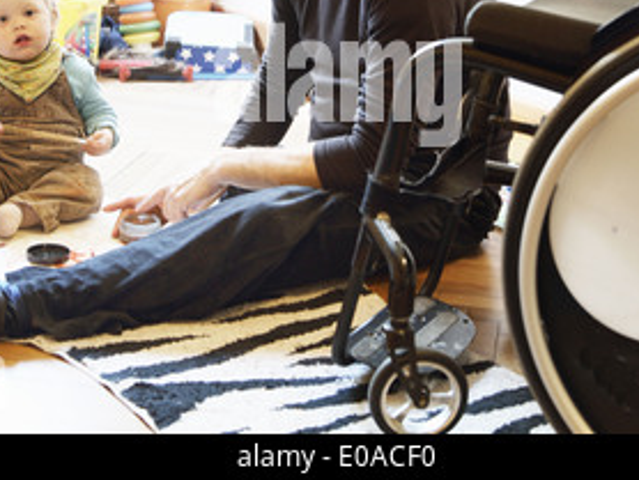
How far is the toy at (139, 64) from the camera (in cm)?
261.9
